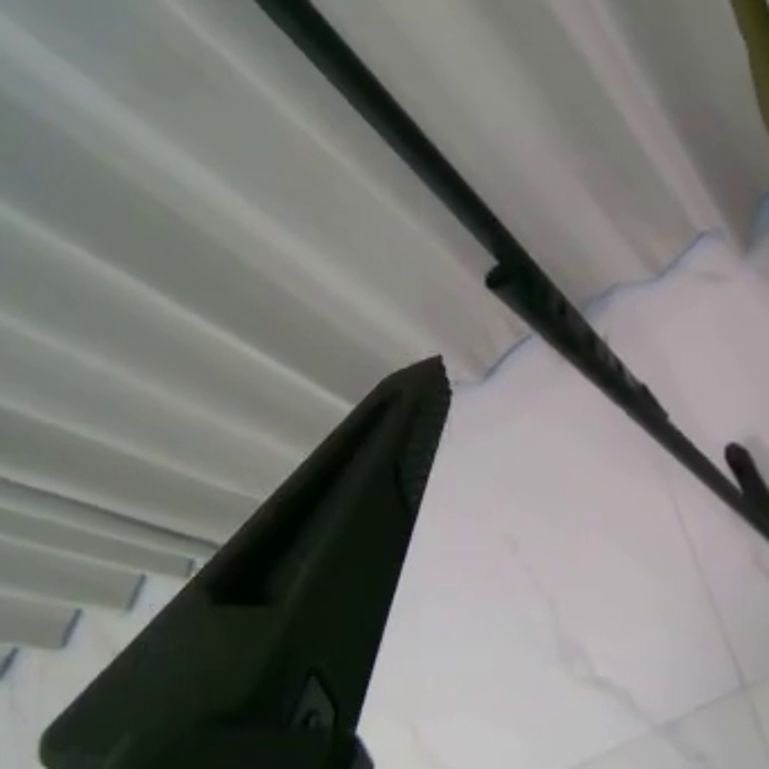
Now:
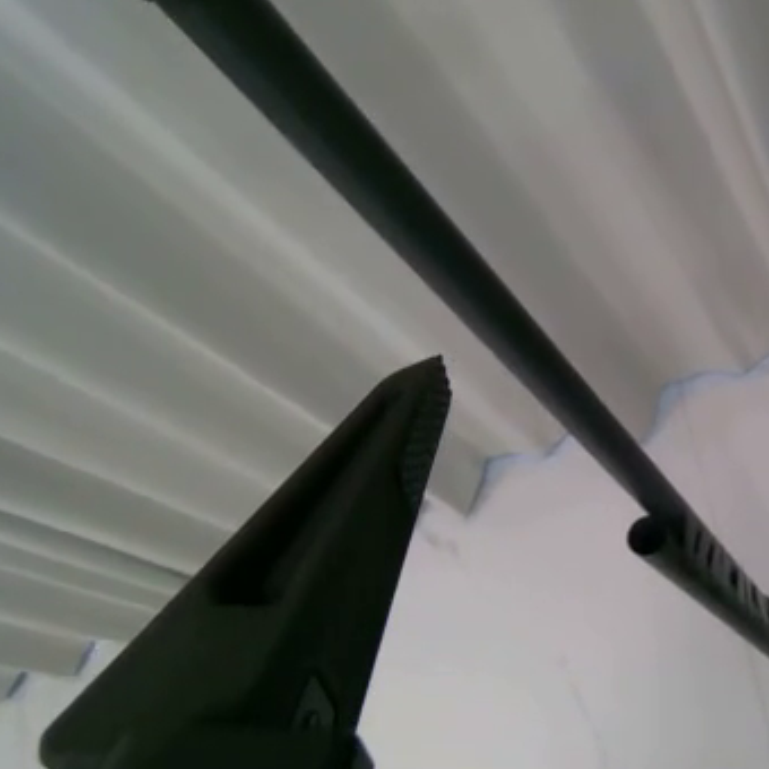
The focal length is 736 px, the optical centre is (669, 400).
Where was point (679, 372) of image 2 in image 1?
[597, 283]
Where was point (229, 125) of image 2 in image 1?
[143, 66]
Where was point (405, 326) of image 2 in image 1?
[334, 255]
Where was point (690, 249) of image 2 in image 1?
[585, 158]
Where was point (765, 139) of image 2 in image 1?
[627, 38]
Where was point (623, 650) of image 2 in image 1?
[570, 528]
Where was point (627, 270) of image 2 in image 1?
[531, 184]
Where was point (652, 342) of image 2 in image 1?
[567, 255]
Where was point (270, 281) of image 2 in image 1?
[202, 221]
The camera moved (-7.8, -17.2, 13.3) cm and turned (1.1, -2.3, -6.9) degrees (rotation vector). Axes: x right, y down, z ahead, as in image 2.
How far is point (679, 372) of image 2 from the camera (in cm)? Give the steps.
Same point in image 1: (597, 283)
Lens distortion: small
Without the rotation = (597, 283) rotated by (-1.1, 2.3, 6.9) degrees = (640, 292)
Shift in y = 292 - 372 = -80 px
Pixels from centre = 292 - 400 = -108 px
Depth = (focal length · move down - pixels from centre · move ahead) / shift = (736 · (-17.2) - (-108) · 13.3) / (-80) = (-12659.2 - (-1436.4)) / (-80) = -11222.8 / (-80) = 140.3 cm
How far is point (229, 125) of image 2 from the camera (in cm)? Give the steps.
Same point in image 1: (143, 66)
Lens distortion: too large to triangulate
Depth ≈ 82.9 cm
